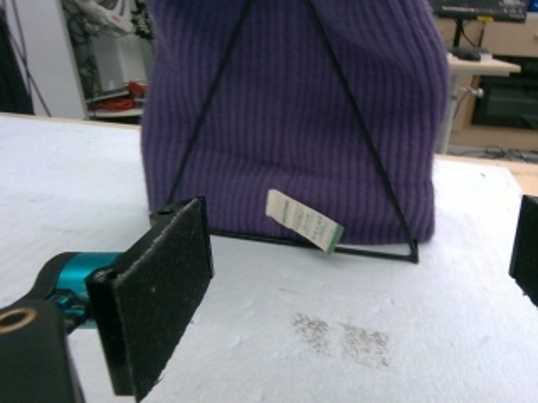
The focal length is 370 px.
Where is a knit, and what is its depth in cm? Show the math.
Location: (295, 101)
Edges: (142, 122), (439, 122)
Size in the image = 439 - 142 = 297 px
True size ≈ 20.0 cm
Depth = focal length · true size / size in the image = 370 · 20.0 / 297 = 24.9 cm
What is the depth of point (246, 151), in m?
0.252
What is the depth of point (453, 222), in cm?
30.0
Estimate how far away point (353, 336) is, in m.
0.189
